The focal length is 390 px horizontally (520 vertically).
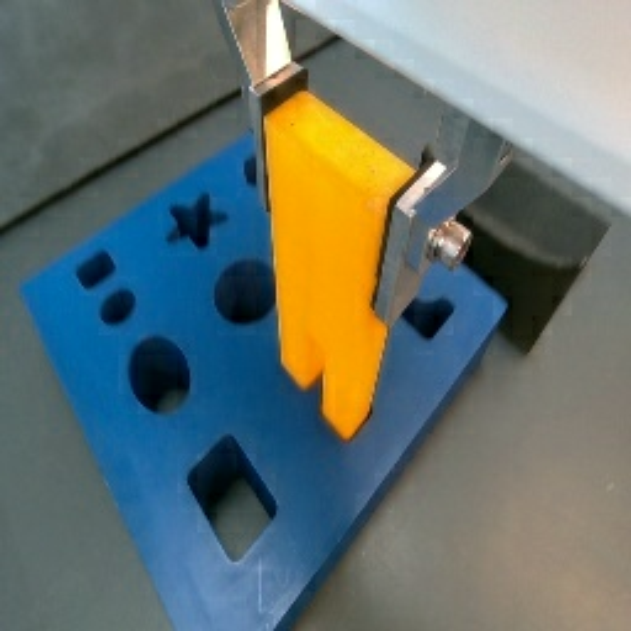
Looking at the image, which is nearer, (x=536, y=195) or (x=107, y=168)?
(x=536, y=195)

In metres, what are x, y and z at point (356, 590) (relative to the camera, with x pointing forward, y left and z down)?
(0.212, -0.027, 0.113)

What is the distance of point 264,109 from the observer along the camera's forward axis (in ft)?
0.415

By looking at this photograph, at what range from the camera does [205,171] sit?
300 millimetres

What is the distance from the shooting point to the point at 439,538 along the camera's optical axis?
8.83 inches

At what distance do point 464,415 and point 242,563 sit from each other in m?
0.165

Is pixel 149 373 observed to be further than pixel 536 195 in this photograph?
No

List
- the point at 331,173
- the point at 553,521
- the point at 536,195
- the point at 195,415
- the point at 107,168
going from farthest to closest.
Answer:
the point at 107,168
the point at 536,195
the point at 553,521
the point at 195,415
the point at 331,173

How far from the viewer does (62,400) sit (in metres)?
0.268

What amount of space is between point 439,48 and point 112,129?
402 mm

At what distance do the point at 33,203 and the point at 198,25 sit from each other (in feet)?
0.726

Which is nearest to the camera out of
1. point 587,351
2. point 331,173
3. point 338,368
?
point 331,173

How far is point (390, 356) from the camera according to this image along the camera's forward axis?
0.734ft

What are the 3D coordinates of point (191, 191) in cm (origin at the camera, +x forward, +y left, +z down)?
(29.0, 8.8, -7.2)

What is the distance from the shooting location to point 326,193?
0.394 ft

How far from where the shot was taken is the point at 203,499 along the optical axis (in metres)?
0.219

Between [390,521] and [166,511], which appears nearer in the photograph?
[166,511]

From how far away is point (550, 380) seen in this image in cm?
27.3

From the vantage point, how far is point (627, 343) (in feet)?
0.944

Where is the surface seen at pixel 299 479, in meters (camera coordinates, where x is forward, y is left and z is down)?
(0.191, 0.004, 0.060)

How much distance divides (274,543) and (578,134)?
0.164 meters

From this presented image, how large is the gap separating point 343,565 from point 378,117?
352 millimetres

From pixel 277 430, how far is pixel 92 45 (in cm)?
35.5
